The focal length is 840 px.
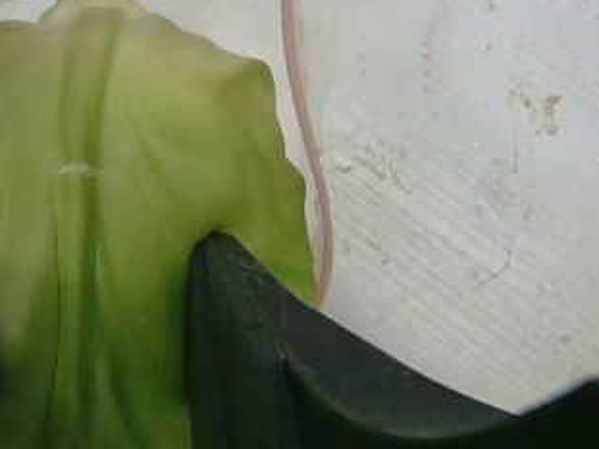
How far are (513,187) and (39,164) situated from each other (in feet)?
0.777

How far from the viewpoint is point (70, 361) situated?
0.127 m

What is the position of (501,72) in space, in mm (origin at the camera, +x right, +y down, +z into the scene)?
(74, -58, 339)

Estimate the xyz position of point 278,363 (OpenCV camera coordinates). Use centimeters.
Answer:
(-0.3, 1.4, 9.0)

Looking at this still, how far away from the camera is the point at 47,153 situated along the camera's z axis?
0.126 m

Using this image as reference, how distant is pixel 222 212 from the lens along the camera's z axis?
0.138m

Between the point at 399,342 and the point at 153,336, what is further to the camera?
the point at 399,342

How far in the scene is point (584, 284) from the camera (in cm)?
32.5

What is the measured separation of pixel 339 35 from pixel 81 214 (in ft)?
0.788

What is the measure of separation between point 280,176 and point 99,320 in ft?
0.139

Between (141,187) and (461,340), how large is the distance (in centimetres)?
21.7

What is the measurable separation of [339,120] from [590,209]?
0.093 meters

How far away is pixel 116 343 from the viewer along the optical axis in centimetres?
12.9

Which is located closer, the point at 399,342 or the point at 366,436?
the point at 366,436

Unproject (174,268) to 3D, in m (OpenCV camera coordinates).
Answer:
(-0.020, 0.007, 0.133)

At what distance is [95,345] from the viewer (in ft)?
0.421

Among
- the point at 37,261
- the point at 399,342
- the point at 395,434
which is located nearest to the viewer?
the point at 395,434

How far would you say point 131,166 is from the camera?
130 millimetres

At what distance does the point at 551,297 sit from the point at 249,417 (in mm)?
242

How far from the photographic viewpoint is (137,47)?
0.447 feet

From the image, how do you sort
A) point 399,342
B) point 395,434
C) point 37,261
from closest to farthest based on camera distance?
point 395,434 → point 37,261 → point 399,342

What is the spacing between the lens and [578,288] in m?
0.325

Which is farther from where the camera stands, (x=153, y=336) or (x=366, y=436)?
(x=153, y=336)
